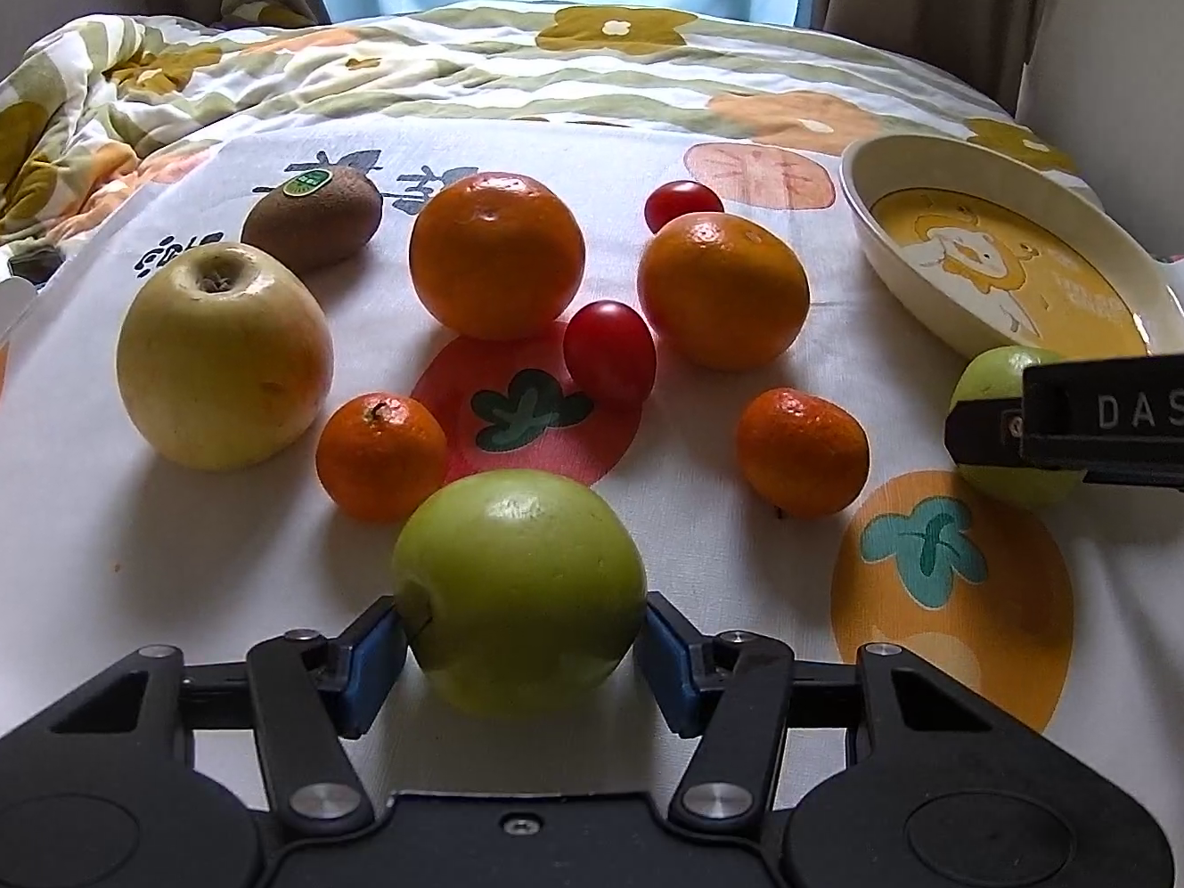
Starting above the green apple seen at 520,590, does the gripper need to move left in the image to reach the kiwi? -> yes
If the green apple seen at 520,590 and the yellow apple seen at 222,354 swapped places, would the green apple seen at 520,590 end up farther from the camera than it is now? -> yes
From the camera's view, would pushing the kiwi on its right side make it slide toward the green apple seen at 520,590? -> no
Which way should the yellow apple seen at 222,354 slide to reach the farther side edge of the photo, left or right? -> right
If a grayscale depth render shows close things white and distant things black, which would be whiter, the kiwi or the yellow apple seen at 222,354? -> the yellow apple
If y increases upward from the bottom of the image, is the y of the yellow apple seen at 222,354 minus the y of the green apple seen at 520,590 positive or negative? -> positive
